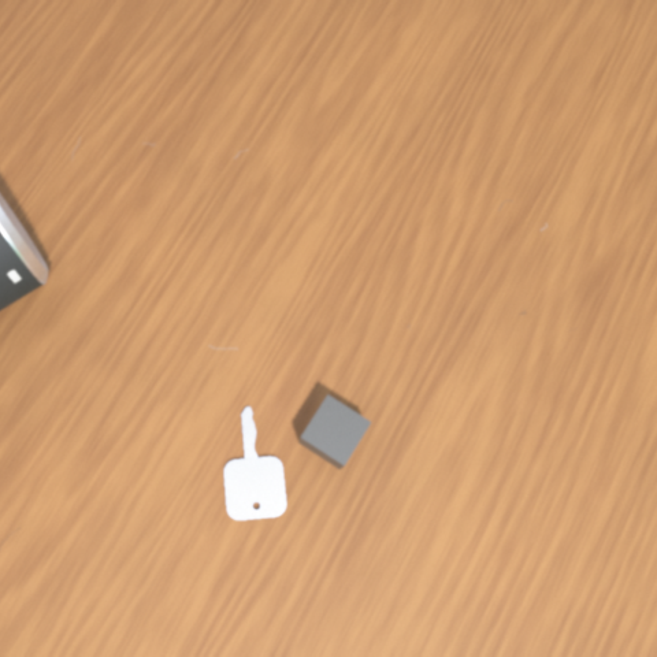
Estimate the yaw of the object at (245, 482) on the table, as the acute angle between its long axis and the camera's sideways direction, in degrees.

84

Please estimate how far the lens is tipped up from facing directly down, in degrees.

16

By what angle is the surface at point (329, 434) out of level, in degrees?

0

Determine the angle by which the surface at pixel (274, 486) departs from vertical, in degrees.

90

